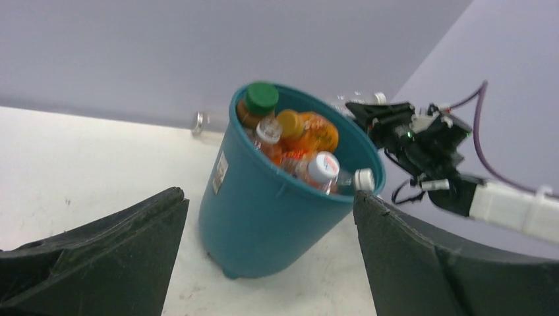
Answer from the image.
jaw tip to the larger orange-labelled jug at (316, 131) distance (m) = 0.278
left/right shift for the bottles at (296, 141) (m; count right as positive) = 0.029
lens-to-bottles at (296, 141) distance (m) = 0.399
